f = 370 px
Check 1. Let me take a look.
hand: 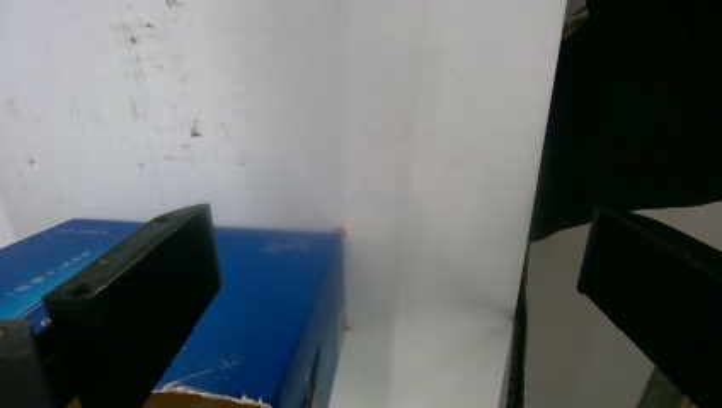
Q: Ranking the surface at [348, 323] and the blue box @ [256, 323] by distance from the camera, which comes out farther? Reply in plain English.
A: the surface at [348, 323]
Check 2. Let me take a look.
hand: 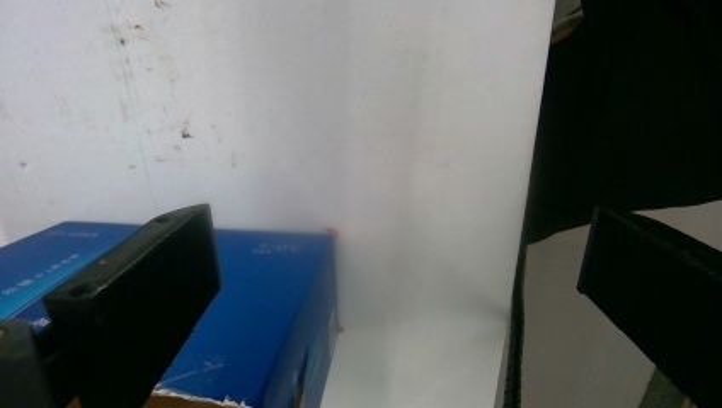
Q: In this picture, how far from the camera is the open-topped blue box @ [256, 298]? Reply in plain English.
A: Close to 8.5 inches.
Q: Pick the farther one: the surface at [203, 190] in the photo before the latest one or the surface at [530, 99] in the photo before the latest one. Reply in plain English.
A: That's the surface at [203, 190] in the photo before the latest one.
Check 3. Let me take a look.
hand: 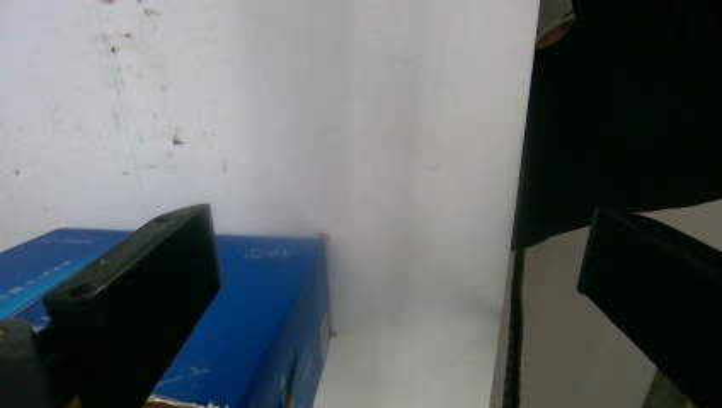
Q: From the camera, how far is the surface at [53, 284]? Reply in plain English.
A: It's roughly 9.1 inches from the lens.
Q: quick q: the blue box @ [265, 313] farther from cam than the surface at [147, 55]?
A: no
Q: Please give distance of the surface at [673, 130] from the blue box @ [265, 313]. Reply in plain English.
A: Around 15.0 inches, point to point.
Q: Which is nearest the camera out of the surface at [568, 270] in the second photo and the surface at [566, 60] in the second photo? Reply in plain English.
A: That would be the surface at [566, 60] in the second photo.
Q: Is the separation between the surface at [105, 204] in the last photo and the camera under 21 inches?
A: yes
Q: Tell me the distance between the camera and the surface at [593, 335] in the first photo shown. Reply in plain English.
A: 41.9 inches or so.
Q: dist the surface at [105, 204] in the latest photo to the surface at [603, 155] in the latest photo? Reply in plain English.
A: The distance is about 17.8 inches.
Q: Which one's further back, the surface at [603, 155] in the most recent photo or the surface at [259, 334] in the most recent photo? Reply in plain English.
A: The surface at [603, 155] in the most recent photo is further away.
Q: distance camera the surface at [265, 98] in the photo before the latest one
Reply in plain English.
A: About 10.5 inches.
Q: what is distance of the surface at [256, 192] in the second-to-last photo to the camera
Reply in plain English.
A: Somewhere near 11.6 inches.
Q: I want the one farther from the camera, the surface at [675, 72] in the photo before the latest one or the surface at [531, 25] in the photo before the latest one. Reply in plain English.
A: That's the surface at [675, 72] in the photo before the latest one.
